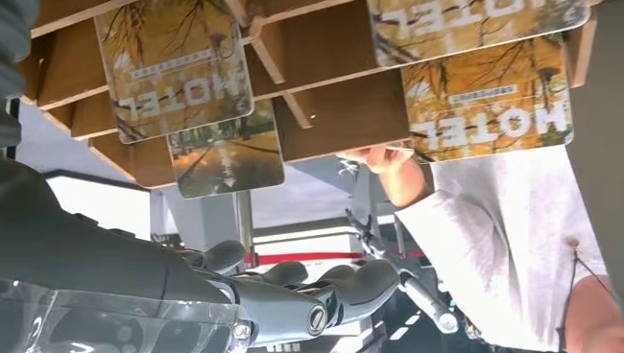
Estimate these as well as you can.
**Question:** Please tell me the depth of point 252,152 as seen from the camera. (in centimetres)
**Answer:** 17.9

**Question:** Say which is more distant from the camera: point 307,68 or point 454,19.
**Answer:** point 307,68

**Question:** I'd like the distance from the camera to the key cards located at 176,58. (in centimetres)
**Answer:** 13.8

